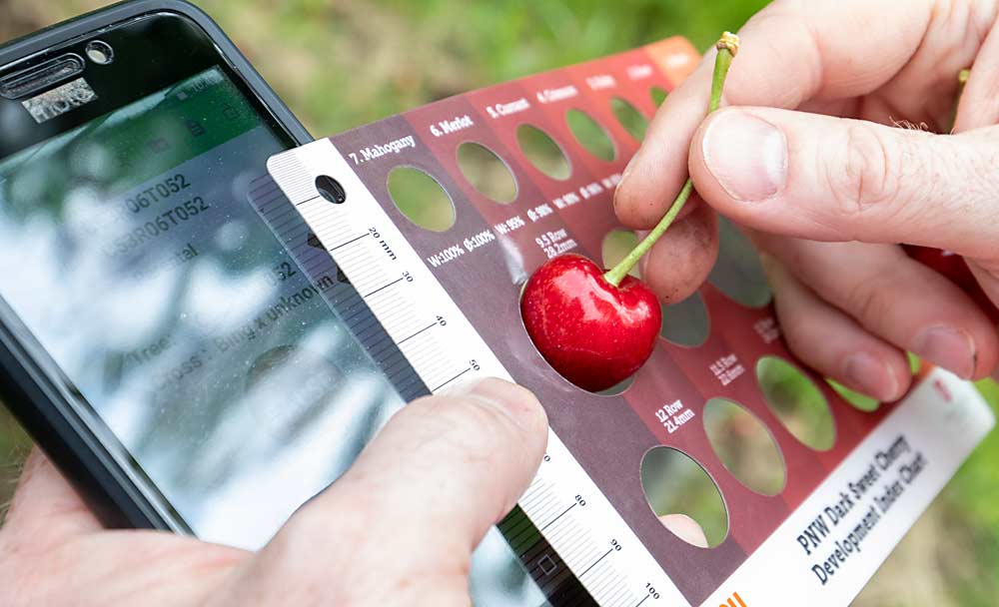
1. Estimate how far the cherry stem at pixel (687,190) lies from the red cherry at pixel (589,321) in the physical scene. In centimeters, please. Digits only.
3.1
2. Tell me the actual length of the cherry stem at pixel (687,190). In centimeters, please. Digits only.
4.8
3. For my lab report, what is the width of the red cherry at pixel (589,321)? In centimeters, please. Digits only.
2.4
